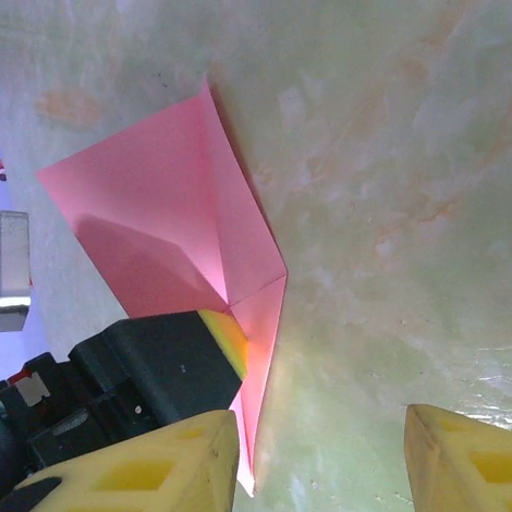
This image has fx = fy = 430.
<question>Lateral offset direction of the paper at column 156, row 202 relative to the TCP: left or right?</question>
<answer>Left</answer>
<question>Along the line the hand is pointing, how far ahead of the fingertips does the paper lie? Round it. Spell it out.</question>
<answer>Thirteen centimetres</answer>
